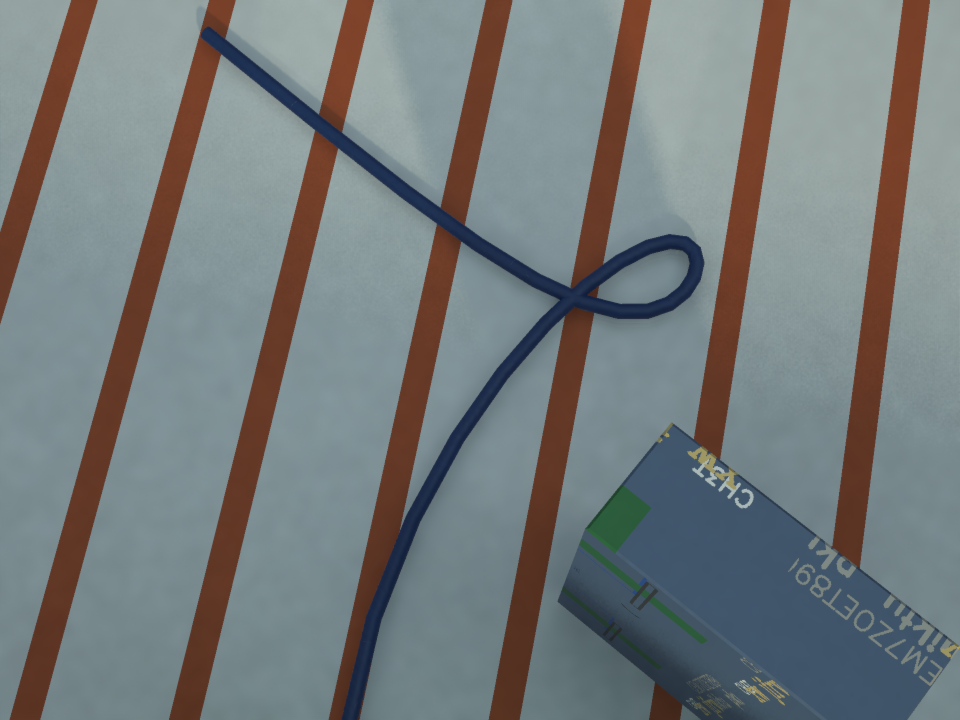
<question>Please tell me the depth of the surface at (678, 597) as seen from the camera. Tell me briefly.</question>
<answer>It's 14.9in away.</answer>
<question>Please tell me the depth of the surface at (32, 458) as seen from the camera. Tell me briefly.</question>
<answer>It's 22.6in away.</answer>
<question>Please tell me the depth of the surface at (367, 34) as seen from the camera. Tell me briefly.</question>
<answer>It's 24.6in away.</answer>
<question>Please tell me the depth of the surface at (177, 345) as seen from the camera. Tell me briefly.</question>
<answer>It's 23.1in away.</answer>
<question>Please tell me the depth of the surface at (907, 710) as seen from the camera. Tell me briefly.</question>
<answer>It's 14.6in away.</answer>
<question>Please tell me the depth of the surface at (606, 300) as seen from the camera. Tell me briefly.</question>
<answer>It's 23.0in away.</answer>
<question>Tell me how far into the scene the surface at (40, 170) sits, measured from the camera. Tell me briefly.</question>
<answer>That's 23.9in.</answer>
